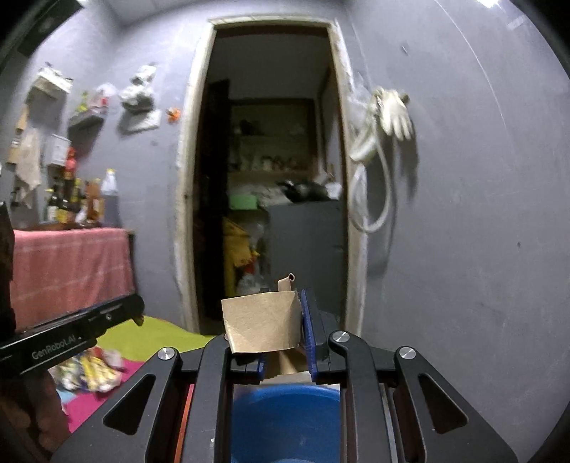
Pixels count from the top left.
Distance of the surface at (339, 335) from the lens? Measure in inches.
around 3.1 inches
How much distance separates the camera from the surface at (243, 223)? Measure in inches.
around 76.8 inches
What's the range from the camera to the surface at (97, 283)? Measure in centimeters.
around 50.4 centimeters
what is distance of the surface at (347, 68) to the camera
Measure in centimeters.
around 78.4 centimeters
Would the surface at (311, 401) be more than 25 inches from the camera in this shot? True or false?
false
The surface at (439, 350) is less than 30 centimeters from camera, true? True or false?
false
